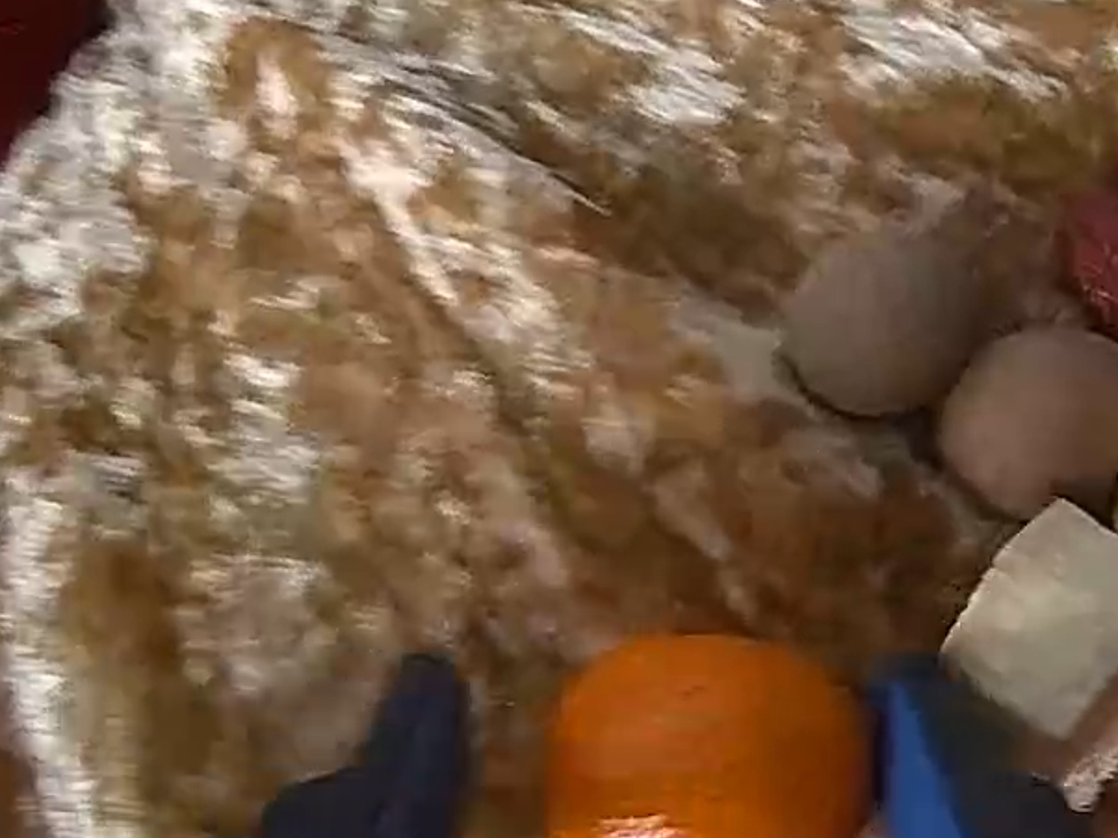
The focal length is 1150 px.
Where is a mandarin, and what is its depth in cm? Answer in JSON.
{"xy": [704, 775], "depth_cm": 10.4}
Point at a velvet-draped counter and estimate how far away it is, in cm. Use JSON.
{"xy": [723, 0], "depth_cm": 16.7}
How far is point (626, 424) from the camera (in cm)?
14.2
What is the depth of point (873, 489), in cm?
13.5
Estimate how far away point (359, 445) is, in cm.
14.7
